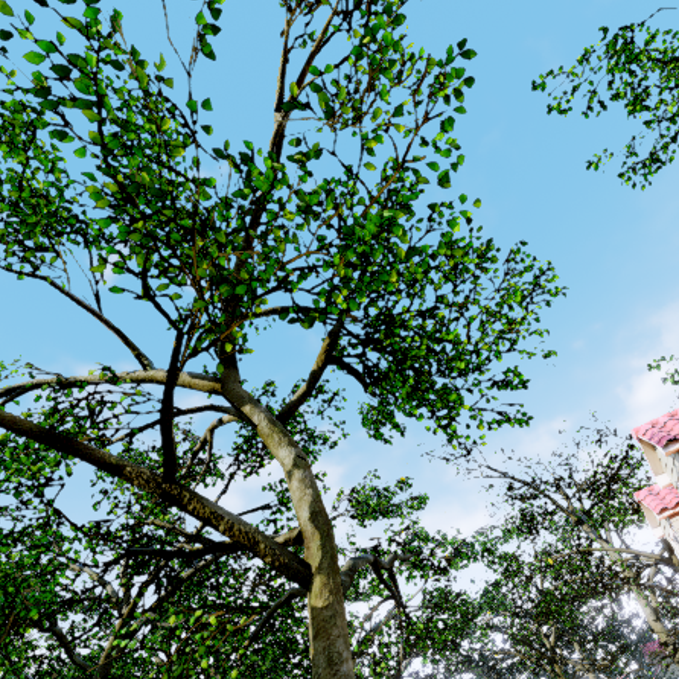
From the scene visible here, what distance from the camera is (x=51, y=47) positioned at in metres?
4.23

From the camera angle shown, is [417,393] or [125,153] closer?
[417,393]

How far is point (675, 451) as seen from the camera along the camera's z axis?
10.4 m

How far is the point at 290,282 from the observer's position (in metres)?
4.86

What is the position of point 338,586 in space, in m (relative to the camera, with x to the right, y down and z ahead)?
(0.00, 2.88, 5.37)

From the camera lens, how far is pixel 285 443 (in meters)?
6.90

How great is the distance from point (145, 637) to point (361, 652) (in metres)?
17.1

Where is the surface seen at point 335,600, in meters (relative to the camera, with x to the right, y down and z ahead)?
(-0.04, 2.92, 5.15)

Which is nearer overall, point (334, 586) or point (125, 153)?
point (334, 586)

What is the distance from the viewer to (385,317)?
859 centimetres

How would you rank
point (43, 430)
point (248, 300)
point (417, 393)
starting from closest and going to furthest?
point (248, 300)
point (43, 430)
point (417, 393)

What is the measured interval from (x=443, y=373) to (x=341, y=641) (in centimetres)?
522

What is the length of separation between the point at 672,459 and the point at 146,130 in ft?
42.7

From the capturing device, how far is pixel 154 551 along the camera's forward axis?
604 centimetres

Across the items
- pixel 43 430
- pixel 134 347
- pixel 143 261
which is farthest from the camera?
pixel 134 347

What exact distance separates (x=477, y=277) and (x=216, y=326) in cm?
492

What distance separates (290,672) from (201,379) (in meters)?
15.9

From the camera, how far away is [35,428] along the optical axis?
18.9 ft

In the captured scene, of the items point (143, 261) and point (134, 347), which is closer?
point (143, 261)

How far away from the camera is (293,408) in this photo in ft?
24.4

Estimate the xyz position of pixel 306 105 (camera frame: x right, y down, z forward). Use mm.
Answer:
(-271, -2132, 4886)

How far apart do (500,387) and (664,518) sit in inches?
399

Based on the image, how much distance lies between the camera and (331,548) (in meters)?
5.75
